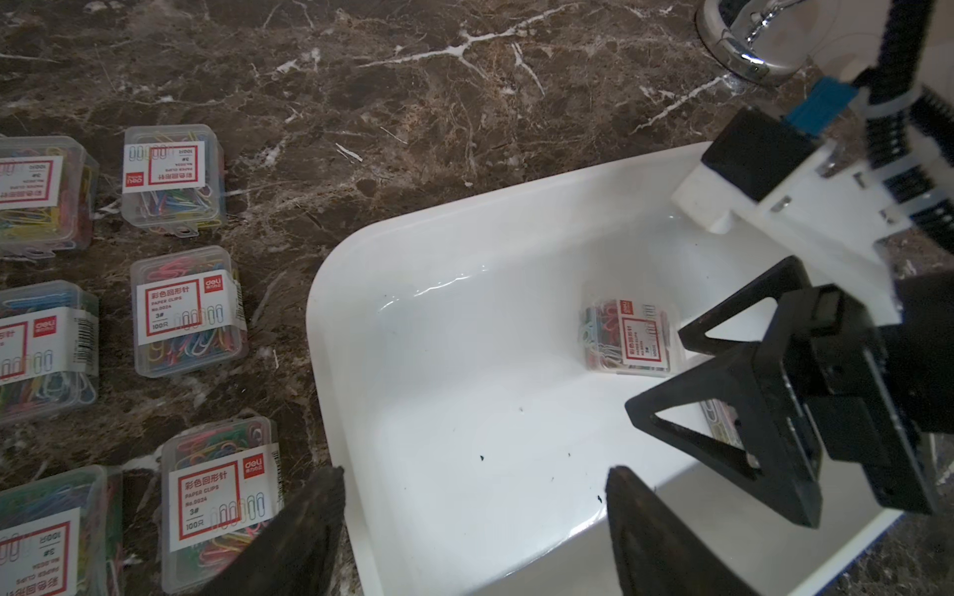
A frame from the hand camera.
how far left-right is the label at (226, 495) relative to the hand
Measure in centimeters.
left by 13.0
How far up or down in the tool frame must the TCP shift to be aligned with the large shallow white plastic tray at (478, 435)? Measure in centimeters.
down by 9.4
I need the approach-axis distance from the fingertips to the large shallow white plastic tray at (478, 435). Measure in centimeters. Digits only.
10.1
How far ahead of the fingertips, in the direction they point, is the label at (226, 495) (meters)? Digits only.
0.051
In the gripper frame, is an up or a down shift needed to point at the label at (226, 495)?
down
